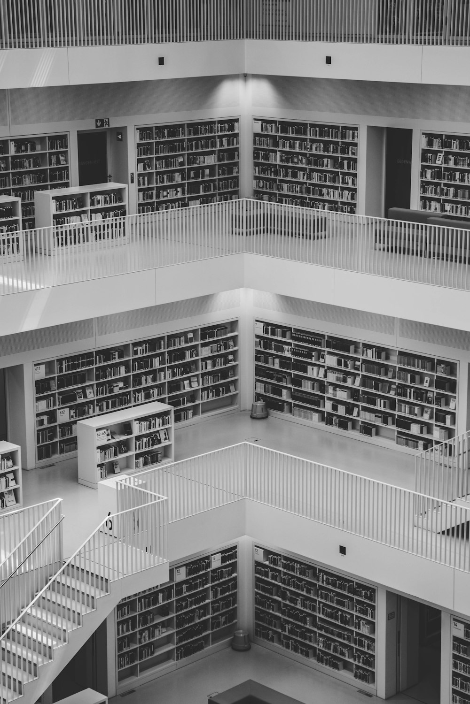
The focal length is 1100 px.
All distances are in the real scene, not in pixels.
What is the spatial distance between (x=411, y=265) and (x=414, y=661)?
5.70 m

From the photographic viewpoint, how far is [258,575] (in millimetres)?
17188

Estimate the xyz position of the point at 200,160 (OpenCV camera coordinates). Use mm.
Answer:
(-630, -3501, 20094)

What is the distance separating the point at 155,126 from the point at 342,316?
4.76 meters

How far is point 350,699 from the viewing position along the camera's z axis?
1569cm

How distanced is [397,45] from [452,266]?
388cm

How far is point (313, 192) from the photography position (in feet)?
65.6

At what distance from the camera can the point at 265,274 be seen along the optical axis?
17.6 meters

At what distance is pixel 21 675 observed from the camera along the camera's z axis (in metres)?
12.2

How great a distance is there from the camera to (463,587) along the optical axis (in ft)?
42.7

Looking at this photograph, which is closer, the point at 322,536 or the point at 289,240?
the point at 322,536

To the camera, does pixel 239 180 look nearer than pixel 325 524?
No

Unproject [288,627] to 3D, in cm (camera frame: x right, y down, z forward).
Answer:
(82, 422, 1686)

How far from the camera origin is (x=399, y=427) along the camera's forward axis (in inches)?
695

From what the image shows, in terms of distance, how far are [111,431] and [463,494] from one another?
18.3 ft

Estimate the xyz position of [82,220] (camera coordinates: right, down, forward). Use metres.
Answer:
(-2.47, -2.13, 17.88)

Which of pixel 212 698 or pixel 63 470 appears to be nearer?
pixel 212 698

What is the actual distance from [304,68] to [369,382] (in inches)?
209

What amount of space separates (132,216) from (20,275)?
8.01 feet

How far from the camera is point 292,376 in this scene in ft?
63.0

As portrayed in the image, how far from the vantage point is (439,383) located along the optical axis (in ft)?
55.5

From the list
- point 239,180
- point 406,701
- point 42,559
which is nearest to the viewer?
point 42,559

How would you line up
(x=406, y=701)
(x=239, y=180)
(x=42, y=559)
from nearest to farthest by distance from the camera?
(x=42, y=559) < (x=406, y=701) < (x=239, y=180)
